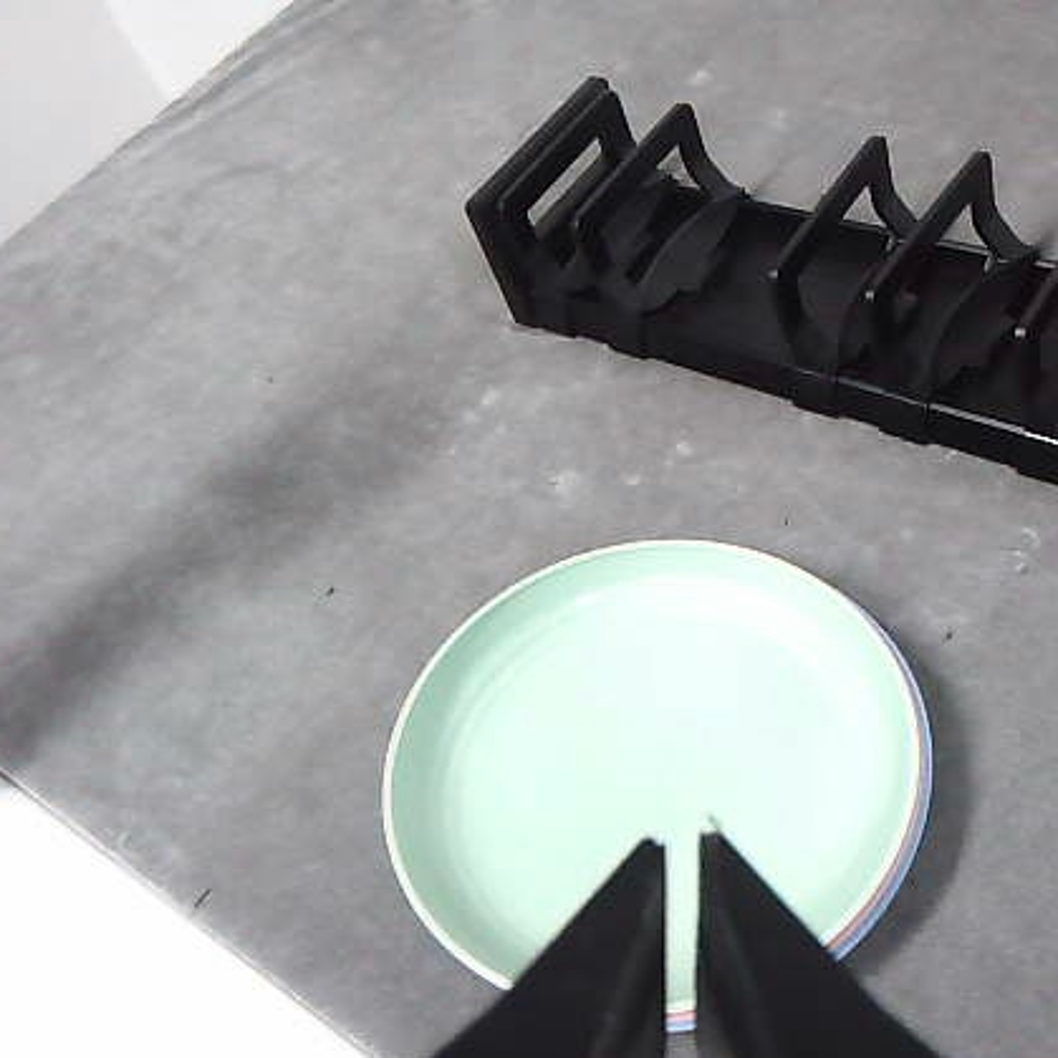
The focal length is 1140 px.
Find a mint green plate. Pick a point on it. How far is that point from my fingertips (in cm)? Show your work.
Where the fingertips would meet: at (685, 875), depth ≈ 12.3 cm
Mint green plate: at (665, 693), depth ≈ 47.4 cm
Forward = object depth − fingertip depth = 47.4 − 12.3 = 35.1 cm
Right of the fingertips ≈ -0.6 cm
Down from the fingertips ≈ 0.8 cm
Straight-line distance = √(forward² + right² + down²) = √(35.1² + (-0.6)² + 0.8²) = 35.1 cm
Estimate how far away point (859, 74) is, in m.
0.71
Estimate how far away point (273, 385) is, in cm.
67.0
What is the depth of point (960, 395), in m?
0.52
